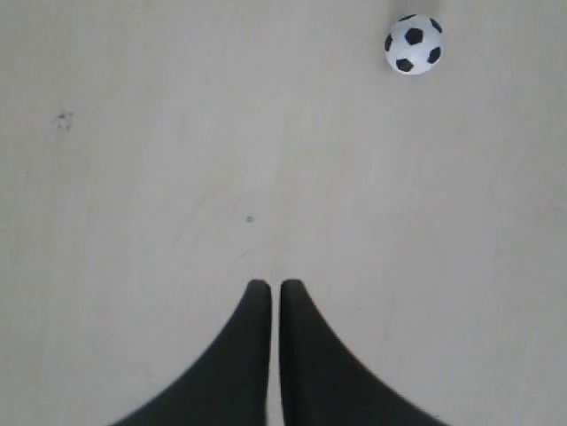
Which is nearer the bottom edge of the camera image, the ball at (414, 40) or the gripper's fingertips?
the gripper's fingertips
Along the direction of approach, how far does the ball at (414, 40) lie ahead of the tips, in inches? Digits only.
7.8
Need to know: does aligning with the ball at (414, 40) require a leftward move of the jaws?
nope
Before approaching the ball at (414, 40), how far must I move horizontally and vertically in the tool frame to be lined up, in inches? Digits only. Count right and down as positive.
3.5, -2.6
